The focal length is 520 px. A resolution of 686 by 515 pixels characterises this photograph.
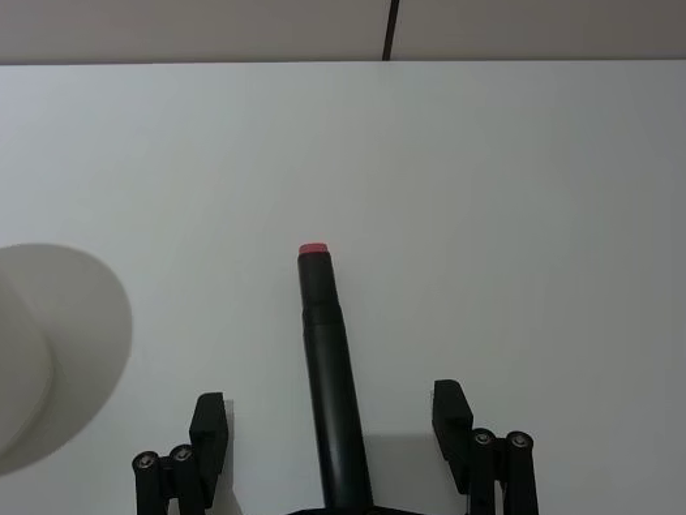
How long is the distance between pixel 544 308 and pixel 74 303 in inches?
7.33

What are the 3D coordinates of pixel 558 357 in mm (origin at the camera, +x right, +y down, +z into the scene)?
(81, 38, 198)

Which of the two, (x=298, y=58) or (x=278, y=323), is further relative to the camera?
(x=298, y=58)

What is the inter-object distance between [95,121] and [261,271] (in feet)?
0.392

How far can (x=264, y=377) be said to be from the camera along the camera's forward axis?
186 millimetres

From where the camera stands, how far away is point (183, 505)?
0.127 meters

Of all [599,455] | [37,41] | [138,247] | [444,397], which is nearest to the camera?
[444,397]

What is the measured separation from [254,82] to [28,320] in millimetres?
163

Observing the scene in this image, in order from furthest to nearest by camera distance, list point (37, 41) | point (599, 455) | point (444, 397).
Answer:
point (37, 41), point (599, 455), point (444, 397)

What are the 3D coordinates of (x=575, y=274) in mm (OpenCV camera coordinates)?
(96, 7, 217)

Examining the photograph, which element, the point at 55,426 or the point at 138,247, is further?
the point at 138,247

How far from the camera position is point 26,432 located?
0.167 meters

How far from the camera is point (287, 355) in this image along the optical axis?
19.1 cm

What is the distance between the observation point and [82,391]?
7.04 inches

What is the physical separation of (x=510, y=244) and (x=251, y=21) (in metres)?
0.167

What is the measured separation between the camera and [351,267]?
0.212 meters

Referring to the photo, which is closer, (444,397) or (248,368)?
(444,397)

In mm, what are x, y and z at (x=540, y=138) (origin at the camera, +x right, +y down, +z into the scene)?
(96, -58, 254)

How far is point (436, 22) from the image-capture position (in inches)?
10.45

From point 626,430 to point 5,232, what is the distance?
25.6 cm

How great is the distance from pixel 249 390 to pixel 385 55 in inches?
7.61

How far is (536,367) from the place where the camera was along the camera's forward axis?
0.196 m

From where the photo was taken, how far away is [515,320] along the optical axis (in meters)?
0.205
